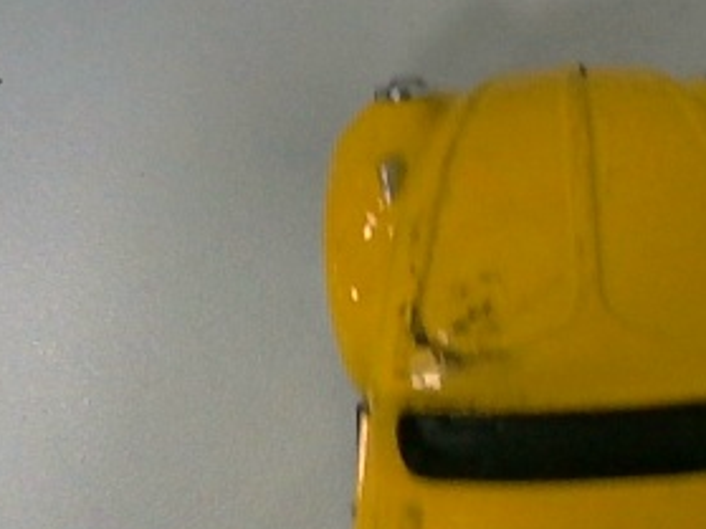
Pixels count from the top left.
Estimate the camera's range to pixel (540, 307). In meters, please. Roughly 0.078 meters.
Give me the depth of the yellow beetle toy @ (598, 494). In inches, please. 2.9 inches or so.
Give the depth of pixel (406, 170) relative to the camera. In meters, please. I'd say 0.088 meters.
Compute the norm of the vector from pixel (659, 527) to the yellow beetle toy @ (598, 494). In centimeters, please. Looks like 0.5 centimeters.
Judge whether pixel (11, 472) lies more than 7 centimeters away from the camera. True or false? True
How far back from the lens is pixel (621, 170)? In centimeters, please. I'd estimate 8.1 centimeters.
